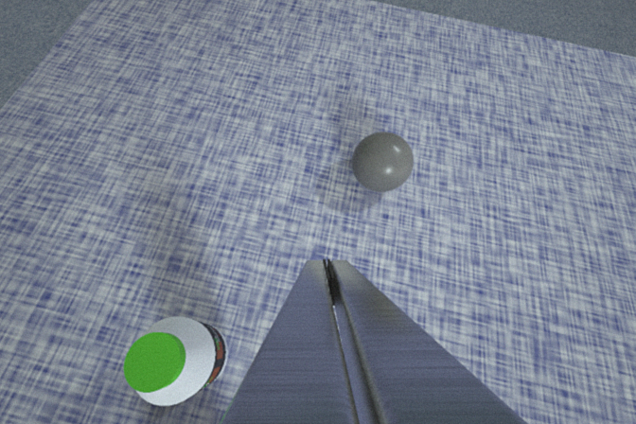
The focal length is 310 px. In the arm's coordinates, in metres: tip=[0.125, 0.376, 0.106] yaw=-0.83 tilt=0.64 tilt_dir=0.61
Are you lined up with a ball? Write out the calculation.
Ball: at (382, 162)
Going straight down, the gripper lands at: (293, 315)
Offset right in the picture ≈ 0.087 m
Offset up in the picture ≈ 0.140 m
Picture right, in the arm's axes = (cos(yaw), sin(yaw)) = (cos(-0.83), sin(-0.83)) = (0.675, -0.738)
Picture up, in the arm's axes = (-sin(yaw), cos(yaw)) = (0.738, 0.675)
Move = offset right × picture right + offset up × picture up = 0.087 × (0.675, -0.738) + 0.140 × (0.738, 0.675) = (0.162, 0.030) m
Goal = tip + move = (0.125, 0.376) + (0.162, 0.030) = (0.287, 0.406) m
Length of the move = √(0.162² + 0.030²) = 0.165 m
Lined up (within 0.02 m)? 0.165 ≥ 0.02, so no
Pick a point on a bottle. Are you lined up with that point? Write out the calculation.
Bottle: at (175, 360)
Going straight down, the gripper lands at: (293, 315)
Offset right in the picture ≈ -0.075 m
Offset up in the picture ≈ -0.033 m
Picture right, in the arm's axes = (cos(yaw), sin(yaw)) = (cos(-0.83), sin(-0.83)) = (0.675, -0.738)
Picture up, in the arm's axes = (-sin(yaw), cos(yaw)) = (0.738, 0.675)
Move = offset right × picture right + offset up × picture up = -0.075 × (0.675, -0.738) + (-0.033) × (0.738, 0.675) = (-0.075, 0.033) m
Goal = tip + move = (0.125, 0.376) + (-0.075, 0.033) = (0.050, 0.409) m
Length of the move = √((-0.075)² + 0.033²) = 0.082 m
Lined up (within 0.02 m)? 0.082 ≥ 0.02, so no
